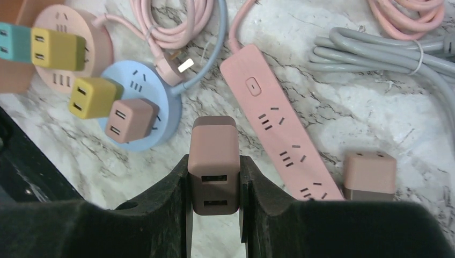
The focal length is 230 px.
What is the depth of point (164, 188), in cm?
8.9
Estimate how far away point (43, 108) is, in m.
0.359
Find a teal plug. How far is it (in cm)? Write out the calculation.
Location: (14, 33)
Edge pixels: (15, 25), (15, 61)
Span in pixels = 61 − 25 = 36 px
Real span ≈ 3.8 cm
Depth = focal length × real span ÷ span in pixels = 230 × 3.8 ÷ 36 = 24.3 cm
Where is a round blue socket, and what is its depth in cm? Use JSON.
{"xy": [144, 86], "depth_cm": 26.3}
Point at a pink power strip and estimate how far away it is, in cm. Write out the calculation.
Location: (248, 75)
Edge pixels: (261, 142), (298, 120)
Span in pixels = √((298 − 261)² + (142 − 120)²) = 43 px
Real span ≈ 4.2 cm
Depth = focal length × real span ÷ span in pixels = 230 × 4.2 ÷ 43 = 22.5 cm
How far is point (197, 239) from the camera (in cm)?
31.3
